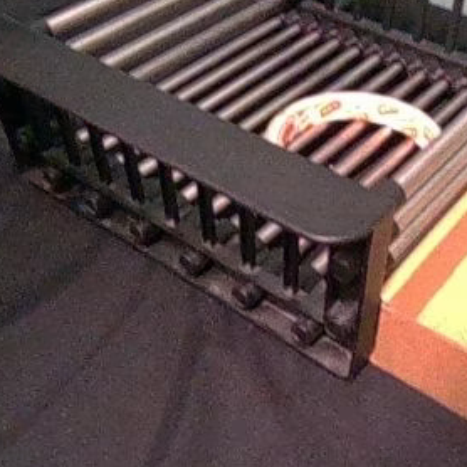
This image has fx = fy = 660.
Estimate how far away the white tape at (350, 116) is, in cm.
34.4
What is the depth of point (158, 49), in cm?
38.2
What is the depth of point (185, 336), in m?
0.28
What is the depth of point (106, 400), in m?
0.26
